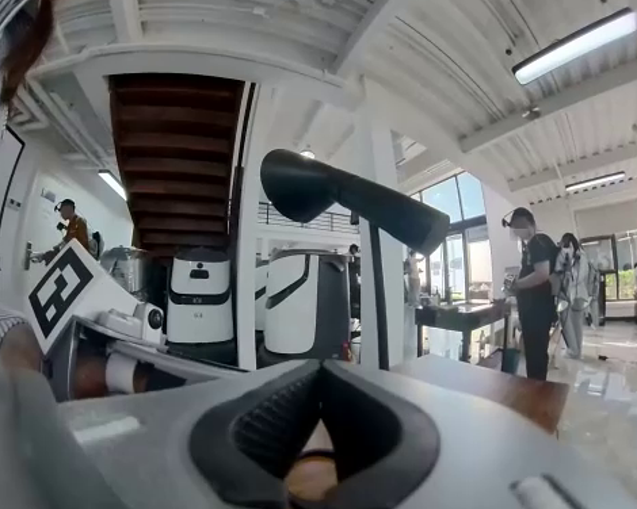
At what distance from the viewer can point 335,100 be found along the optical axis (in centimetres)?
158.2

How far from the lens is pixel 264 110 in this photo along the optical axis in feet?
4.544

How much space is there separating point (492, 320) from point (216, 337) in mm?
2437

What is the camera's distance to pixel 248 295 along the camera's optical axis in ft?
3.897

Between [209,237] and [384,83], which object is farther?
[209,237]

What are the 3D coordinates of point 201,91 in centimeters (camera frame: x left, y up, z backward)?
(105.8, 147.3, -142.5)

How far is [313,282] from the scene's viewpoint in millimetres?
1628

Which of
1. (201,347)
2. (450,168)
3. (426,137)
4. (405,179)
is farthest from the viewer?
(405,179)

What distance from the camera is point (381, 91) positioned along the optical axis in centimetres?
162.0

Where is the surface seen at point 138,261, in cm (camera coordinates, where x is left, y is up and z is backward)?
(171.6, -6.0, -160.3)

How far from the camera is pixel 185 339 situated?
1523 millimetres

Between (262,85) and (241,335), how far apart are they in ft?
6.268

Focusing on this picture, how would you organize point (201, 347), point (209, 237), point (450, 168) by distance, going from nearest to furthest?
point (201, 347), point (209, 237), point (450, 168)

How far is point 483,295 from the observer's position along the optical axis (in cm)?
521.4

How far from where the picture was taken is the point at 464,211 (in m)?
6.077

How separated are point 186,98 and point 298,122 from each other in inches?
197.11

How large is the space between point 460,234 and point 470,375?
7.157 metres

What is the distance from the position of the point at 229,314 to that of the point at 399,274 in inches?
60.81

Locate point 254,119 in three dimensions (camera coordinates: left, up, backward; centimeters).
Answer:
(48.7, 101.8, -135.9)

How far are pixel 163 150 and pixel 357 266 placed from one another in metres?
2.309

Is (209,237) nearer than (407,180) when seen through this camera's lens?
Yes

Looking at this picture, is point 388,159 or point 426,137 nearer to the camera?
point 388,159

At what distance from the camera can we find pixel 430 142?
2071 mm
